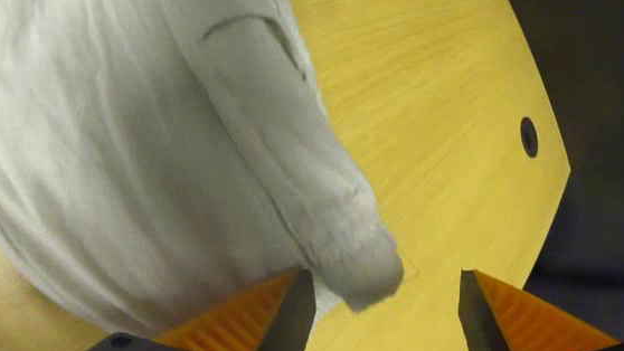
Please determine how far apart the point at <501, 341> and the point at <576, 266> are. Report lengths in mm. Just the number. 569
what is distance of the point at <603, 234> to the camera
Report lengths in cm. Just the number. 45.5
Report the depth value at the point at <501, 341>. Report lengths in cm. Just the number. 8.9
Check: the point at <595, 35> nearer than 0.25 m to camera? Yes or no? No
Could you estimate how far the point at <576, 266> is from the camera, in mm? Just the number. 481
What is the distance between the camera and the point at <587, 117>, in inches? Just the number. 17.5
